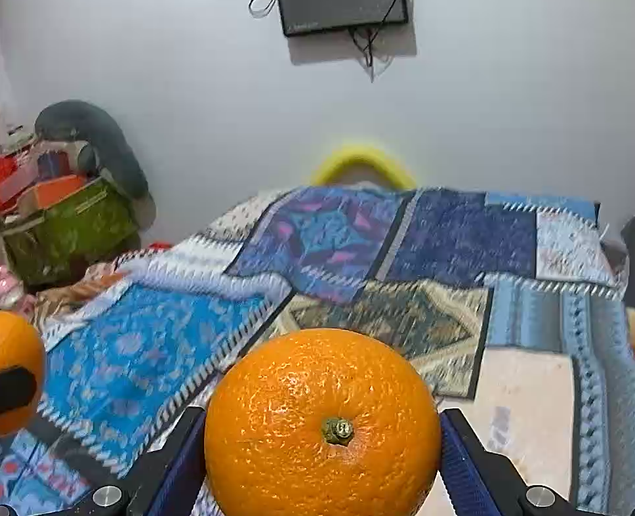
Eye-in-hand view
Tell me by how much the spot at (10, 134) is farther from the camera than the spot at (337, 299).

approximately 39.8 inches

Determine the distance from the spot at (462, 389) to the spot at (10, 134).

approximately 84.5 inches

Depth of the spot at (122, 106) from the viewer?

approximately 58.2 inches

